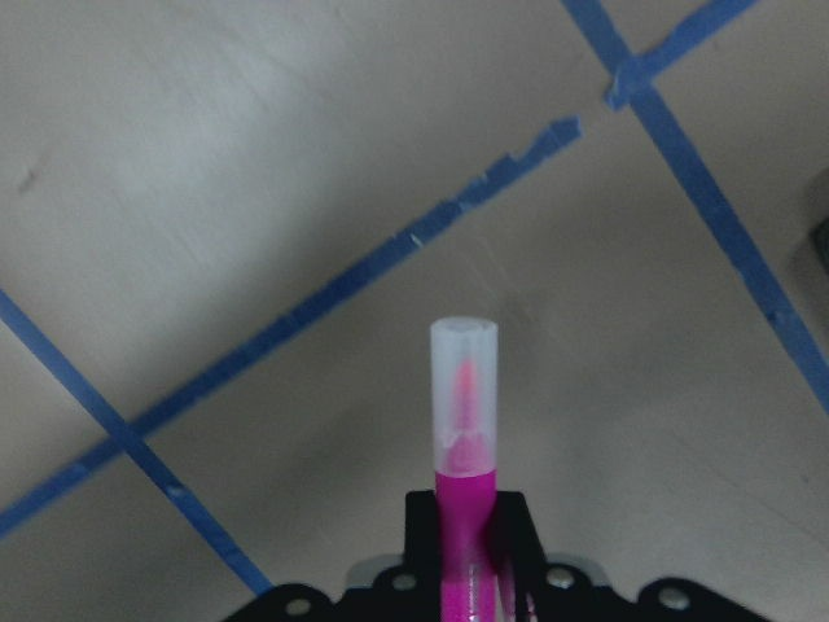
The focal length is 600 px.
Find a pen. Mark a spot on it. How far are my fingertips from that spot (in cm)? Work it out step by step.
Where the fingertips would meet: at (464, 528), depth ≈ 16.0 cm
Pen: at (464, 342), depth ≈ 13.7 cm
Ahead = object depth - fingertip depth = 13.7 - 16.0 = -2.3 cm
Right of the fingertips ≈ -0.2 cm
Down from the fingertips ≈ -5.1 cm
Distance = √(ahead² + right² + down²) = √((-2.3)² + (-0.2)² + (-5.1)²) = 5.6 cm
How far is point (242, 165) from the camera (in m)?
0.219
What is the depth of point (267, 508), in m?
0.261
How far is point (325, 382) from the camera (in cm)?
24.2
